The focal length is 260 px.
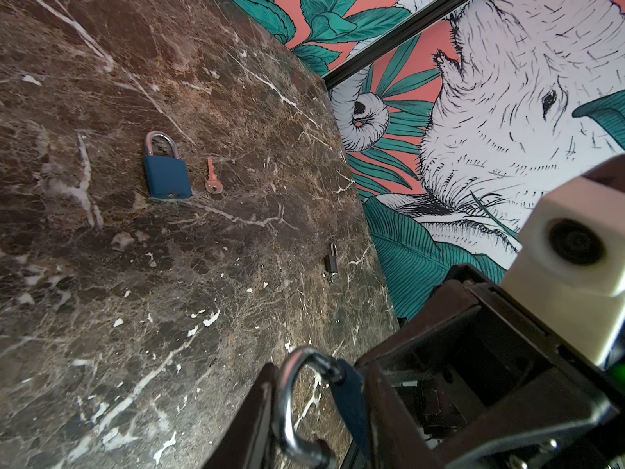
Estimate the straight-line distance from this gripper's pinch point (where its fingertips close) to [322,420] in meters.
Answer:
0.325

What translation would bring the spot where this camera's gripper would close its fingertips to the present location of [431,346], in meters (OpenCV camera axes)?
(0.065, 0.011, 0.052)

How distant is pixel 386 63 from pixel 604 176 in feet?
2.604

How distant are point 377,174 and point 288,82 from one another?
368 millimetres

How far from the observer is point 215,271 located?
0.284 meters

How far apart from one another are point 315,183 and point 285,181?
10.8cm

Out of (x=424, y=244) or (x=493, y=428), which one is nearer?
(x=493, y=428)

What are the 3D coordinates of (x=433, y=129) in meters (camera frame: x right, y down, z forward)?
(0.332, -0.271, 0.702)

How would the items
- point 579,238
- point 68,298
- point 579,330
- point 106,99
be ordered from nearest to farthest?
point 579,238 < point 579,330 < point 68,298 < point 106,99

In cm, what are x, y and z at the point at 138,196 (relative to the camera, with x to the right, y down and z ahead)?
(-15.3, -3.2, 23.9)

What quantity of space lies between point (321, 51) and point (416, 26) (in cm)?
26.0

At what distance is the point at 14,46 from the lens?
0.193m

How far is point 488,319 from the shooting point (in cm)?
14.2

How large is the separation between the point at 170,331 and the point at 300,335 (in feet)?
0.603

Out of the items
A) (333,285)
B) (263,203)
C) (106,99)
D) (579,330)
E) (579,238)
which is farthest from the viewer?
(333,285)

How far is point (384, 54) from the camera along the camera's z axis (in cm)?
73.7

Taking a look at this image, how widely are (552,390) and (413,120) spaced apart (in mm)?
737

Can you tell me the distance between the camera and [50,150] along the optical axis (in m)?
0.196

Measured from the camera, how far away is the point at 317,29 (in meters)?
0.627

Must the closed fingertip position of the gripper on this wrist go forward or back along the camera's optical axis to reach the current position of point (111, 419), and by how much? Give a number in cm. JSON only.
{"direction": "forward", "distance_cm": 9.1}

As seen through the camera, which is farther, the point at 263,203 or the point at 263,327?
the point at 263,203

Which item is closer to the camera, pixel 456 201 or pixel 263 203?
pixel 263 203

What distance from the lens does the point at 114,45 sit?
25.6 cm

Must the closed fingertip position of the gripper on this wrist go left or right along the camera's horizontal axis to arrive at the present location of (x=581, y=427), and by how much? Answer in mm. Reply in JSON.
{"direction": "right", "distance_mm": 104}

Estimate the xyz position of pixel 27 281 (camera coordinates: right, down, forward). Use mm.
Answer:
(-175, 27, 170)

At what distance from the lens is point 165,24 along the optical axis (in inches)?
12.38

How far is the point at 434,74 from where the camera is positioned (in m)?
0.687
